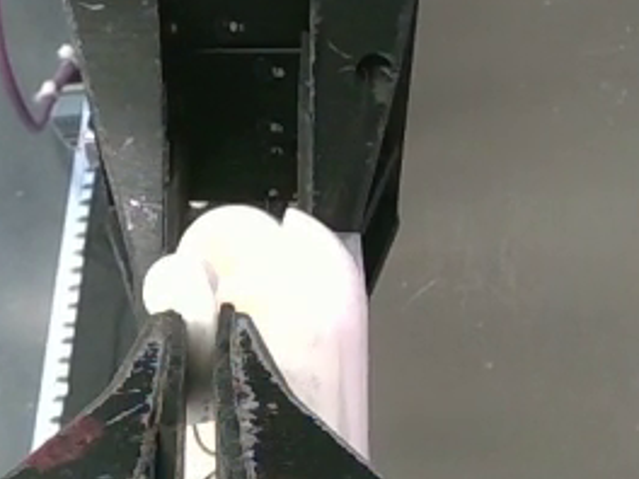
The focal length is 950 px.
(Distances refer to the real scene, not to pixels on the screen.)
Distance (the spot at (165,439), the spot at (596,441)) - 39.4 centimetres
est. distance the spot at (526,260) to the spot at (151,284) - 36.4 centimetres
Euclidean distance the spot at (601,110) to the spot at (538,371) - 15.5 centimetres
range to the spot at (165,439) - 9.4 centimetres
the spot at (151,284) observed depth - 15.9 centimetres
the spot at (192,88) z distance from camera - 21.7 centimetres
camera range to the spot at (601,110) - 53.1 centimetres
